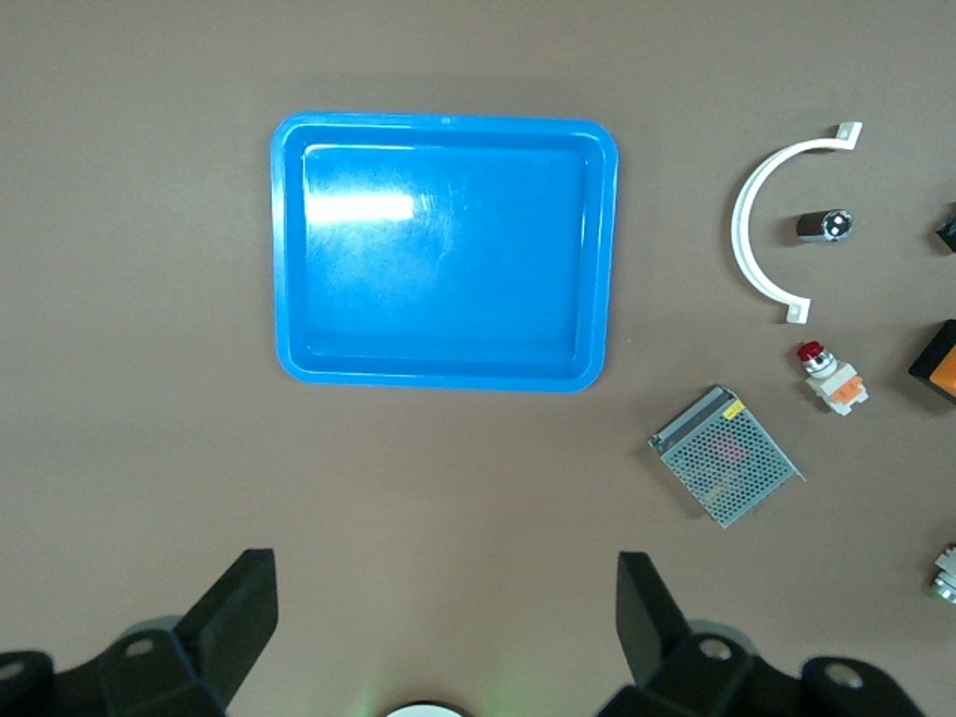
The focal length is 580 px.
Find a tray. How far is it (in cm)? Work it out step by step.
Location: (442, 242)
Opposite edges: (274, 247), (610, 257)
Size in the image = √((610 − 274)² + (257 − 247)²) = 336 px
Physical size ≈ 33.3 cm
Distance from the camera = focal length × physical size ÷ size in the image = 580 × 33.3 ÷ 336 = 57.5 cm
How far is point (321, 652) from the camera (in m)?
0.69
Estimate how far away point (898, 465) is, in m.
0.64
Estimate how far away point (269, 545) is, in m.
0.66
